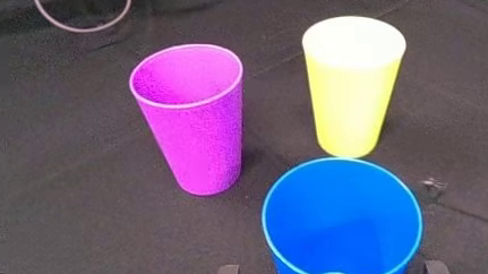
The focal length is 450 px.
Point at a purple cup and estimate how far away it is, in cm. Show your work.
Pixel: (187, 86)
Endpoints: (171, 47), (236, 178)
Size in pixels = sqrt((236 - 171)^2 + (178 - 47)^2) = 146 px
Physical size ≈ 9.2 cm
Depth = focal length * physical size / size in pixels = 450 * 9.2 / 146 = 28.4 cm
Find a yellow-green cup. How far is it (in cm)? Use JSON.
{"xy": [352, 52], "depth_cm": 27.7}
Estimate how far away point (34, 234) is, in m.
0.271
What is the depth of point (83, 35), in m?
0.452
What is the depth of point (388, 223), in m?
0.206
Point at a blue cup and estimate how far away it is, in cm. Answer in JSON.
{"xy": [342, 220], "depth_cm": 22.3}
